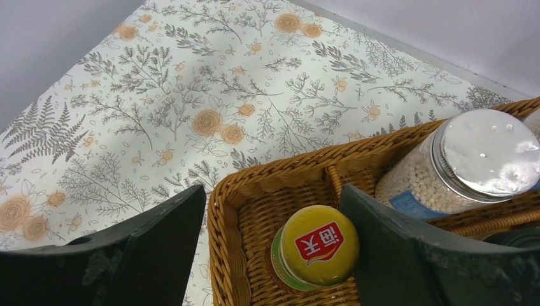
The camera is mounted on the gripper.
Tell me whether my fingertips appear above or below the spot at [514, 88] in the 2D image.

In the 2D image, the fingertips are below the spot at [514, 88].

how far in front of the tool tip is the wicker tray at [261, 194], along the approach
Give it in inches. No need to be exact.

About 3 inches along the axis.

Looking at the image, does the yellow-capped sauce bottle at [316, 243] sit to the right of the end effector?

Yes.

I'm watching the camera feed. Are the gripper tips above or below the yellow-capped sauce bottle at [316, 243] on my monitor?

In the picture, the gripper tips are above the yellow-capped sauce bottle at [316, 243].

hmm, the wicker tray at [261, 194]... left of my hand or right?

Left for the wicker tray at [261, 194].

